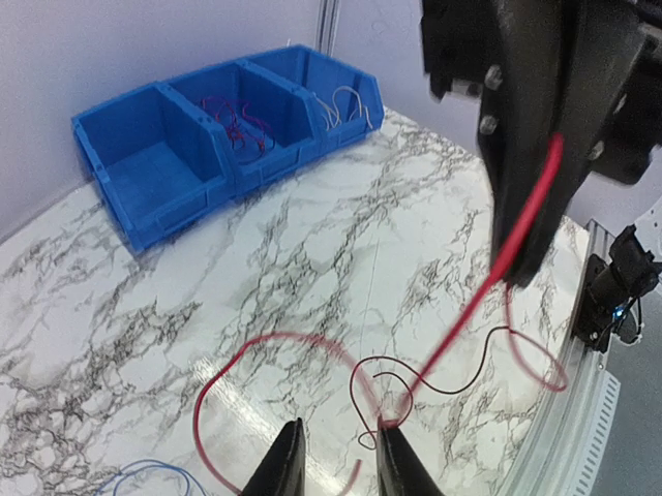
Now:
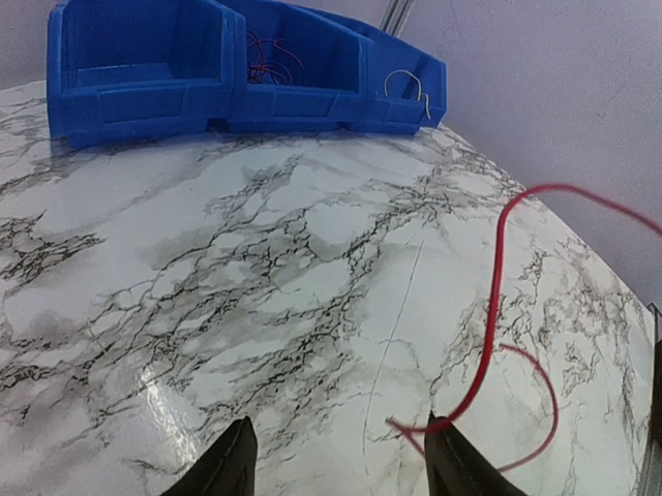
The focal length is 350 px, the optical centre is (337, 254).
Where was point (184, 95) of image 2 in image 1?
[207, 196]
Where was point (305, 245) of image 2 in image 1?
[309, 267]
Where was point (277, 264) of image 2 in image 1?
[297, 284]
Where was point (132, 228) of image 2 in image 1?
[214, 290]
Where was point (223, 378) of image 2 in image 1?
[290, 352]
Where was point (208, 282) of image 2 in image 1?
[266, 307]
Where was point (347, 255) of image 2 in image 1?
[333, 266]
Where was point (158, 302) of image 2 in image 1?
[246, 326]
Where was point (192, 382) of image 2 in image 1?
[277, 359]
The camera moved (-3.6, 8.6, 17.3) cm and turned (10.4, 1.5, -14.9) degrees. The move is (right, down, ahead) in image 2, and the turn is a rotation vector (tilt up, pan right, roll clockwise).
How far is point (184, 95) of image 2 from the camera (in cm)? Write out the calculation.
Match in image 1: (207, 196)
Lens distortion: too large to triangulate
Depth ≈ 23.8 cm
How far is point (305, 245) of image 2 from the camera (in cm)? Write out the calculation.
Match in image 1: (309, 267)
Lens distortion: small
With the camera's turn undone = (309, 267) rotated by (-10.4, -1.5, 14.9) degrees = (288, 322)
Disparity in y = 322 − 245 = 77 px
Pixels from centre = 322 − 254 = 68 px
Depth = (focal length × move down − pixels from centre × move ahead) ÷ disparity = (350 × 8.6 − 68 × 17.3) ÷ 77 = (3010 − 1176.4) ÷ 77 = 1833.6 ÷ 77 = 23.8 cm
